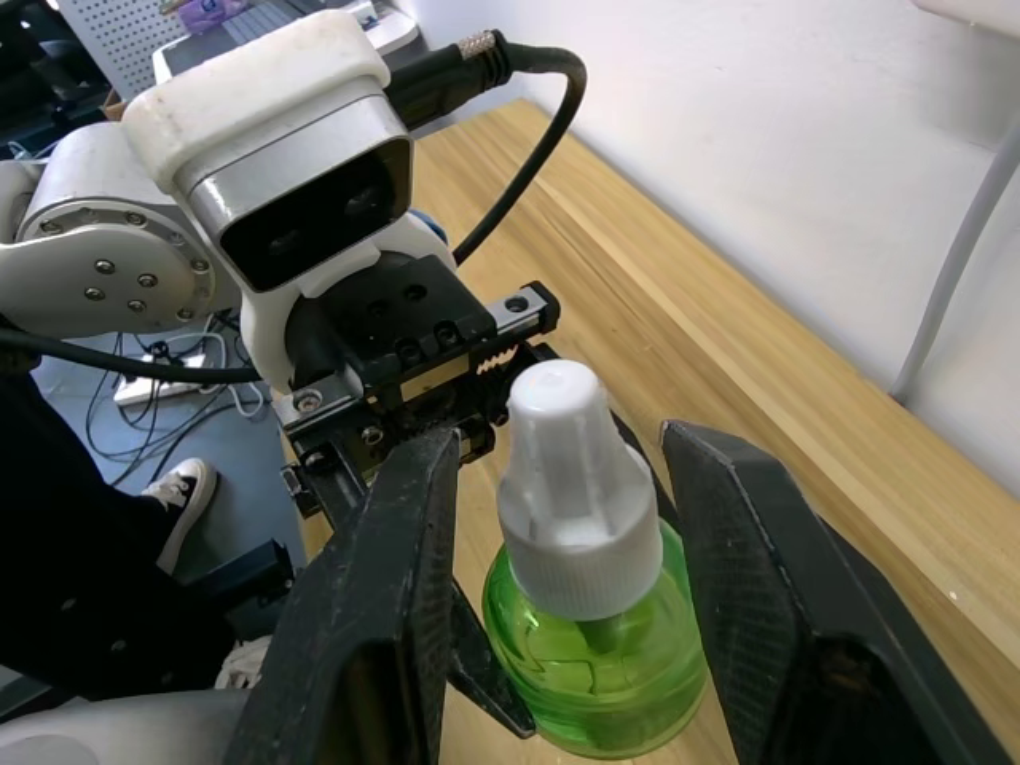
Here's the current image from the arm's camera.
[request] Can the hand, opened 0.04 metres, get around the white cap? Return a boolean.
[reply] true
[request] Looking at this photo, what's the depth of the green liquid bottle?
[reply] That's 0.100 metres.
[request] What's the camera's distance to the white cap?
[reply] Estimated at 0.094 metres.
